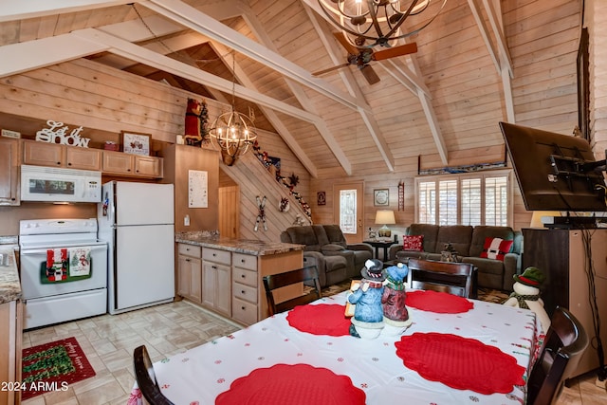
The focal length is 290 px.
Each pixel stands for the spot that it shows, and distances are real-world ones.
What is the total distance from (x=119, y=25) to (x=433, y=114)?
5.09m

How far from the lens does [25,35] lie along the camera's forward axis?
124 inches

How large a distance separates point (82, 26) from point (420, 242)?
20.0 ft

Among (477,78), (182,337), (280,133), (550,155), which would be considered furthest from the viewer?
(280,133)

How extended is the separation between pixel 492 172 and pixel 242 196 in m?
4.91

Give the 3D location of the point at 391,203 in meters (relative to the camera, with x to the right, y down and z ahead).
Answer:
(2.05, 0.02, 6.85)

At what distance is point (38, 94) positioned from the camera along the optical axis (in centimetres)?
364

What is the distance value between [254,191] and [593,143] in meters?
5.28

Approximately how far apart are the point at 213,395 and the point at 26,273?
11.5 ft

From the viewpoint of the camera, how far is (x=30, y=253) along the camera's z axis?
3.08 metres

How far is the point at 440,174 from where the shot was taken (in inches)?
241

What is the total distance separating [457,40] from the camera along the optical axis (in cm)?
448

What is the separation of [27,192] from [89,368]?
86.6 inches

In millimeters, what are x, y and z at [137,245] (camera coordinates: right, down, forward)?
(-2115, 542, 3725)

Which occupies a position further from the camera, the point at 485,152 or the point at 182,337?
the point at 485,152

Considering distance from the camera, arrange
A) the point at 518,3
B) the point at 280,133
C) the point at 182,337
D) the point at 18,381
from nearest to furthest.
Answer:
1. the point at 18,381
2. the point at 182,337
3. the point at 518,3
4. the point at 280,133

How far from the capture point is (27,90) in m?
3.57

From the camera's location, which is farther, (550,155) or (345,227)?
(345,227)

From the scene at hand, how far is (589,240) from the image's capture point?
7.38 feet

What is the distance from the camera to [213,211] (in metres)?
4.64

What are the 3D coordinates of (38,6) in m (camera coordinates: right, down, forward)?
(-2.20, -1.63, 2.44)

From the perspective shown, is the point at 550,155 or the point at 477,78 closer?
the point at 550,155

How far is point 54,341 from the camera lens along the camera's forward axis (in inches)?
112
